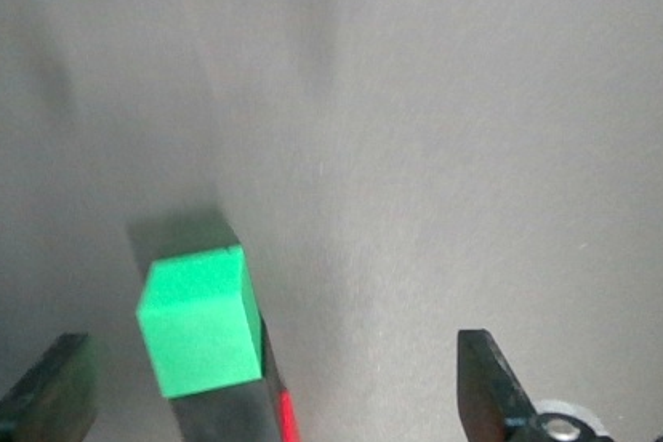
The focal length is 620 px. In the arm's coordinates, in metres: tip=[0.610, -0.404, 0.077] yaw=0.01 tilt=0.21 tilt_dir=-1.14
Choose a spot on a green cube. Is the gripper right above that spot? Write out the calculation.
Green cube: pixel (200, 319)
Where the gripper would land: (272, 238)
Offset right in the picture ≈ -0.024 m
Offset up in the picture ≈ -0.008 m
Picture right, in the arm's axes = (cos(yaw), sin(yaw)) = (cos(0.01), sin(0.01)) = (1.000, 0.010)
Picture up, in the arm's axes = (-sin(yaw), cos(yaw)) = (-0.010, 1.000)
Move = offset right · picture right + offset up · picture up = -0.024 · (1.000, 0.010) + (-0.008) · (-0.010, 1.000) = (-0.024, -0.008) m
Target = tip + move = (0.610, -0.404) + (-0.024, -0.008) = (0.586, -0.412) m
Length of the move = √((-0.024)² + (-0.008)²) = 0.025 m
Lined up (within 0.02 m)? 0.025 ≥ 0.02, so no
